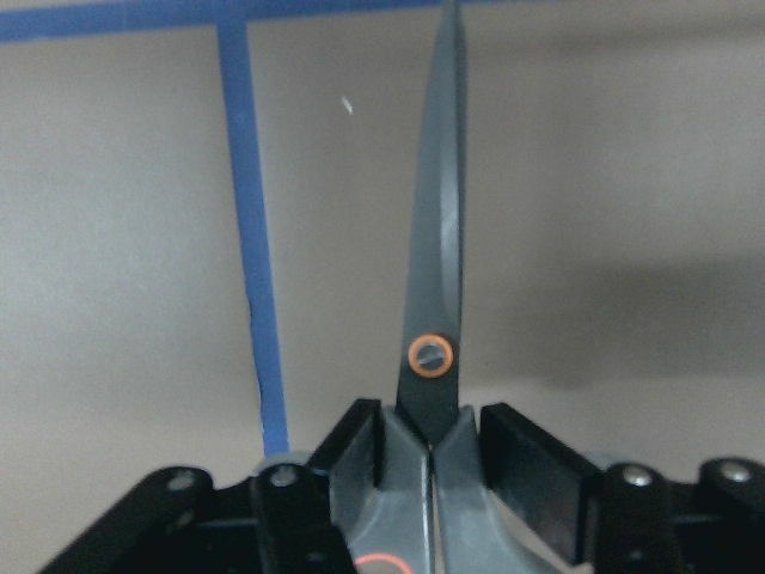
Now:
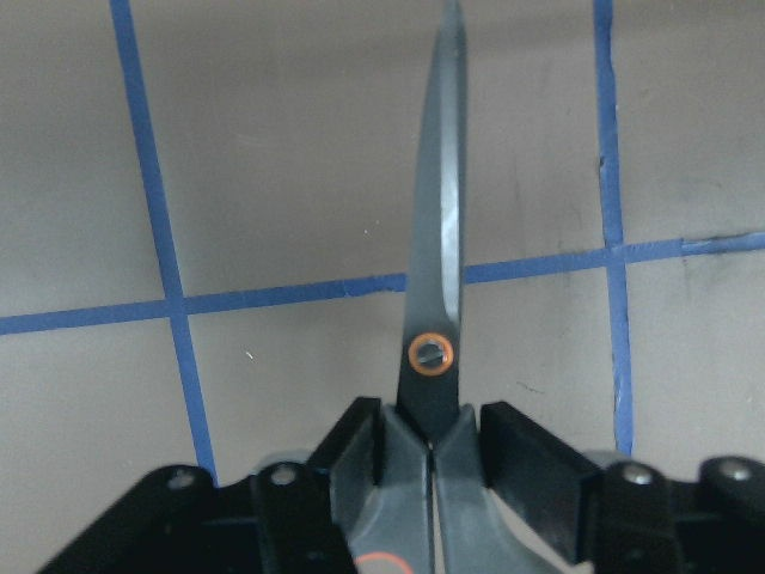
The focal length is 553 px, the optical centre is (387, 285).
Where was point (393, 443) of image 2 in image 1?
moved
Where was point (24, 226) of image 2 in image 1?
out of view
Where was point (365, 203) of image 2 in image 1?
out of view
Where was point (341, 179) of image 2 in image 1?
out of view
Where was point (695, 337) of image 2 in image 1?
out of view
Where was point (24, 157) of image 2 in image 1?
out of view
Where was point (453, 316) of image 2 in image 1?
moved
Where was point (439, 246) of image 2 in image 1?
moved
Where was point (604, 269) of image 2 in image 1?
out of view
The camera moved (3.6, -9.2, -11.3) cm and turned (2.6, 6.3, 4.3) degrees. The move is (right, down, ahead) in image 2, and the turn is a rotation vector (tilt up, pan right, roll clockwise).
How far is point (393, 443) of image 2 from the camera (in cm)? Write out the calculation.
In image 1: it moved, so can't triangulate
Estimated depth ≈ 13.5 cm
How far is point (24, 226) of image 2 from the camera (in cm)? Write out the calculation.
In image 1: out of view, so can't triangulate
Estimated depth ≈ 28.4 cm
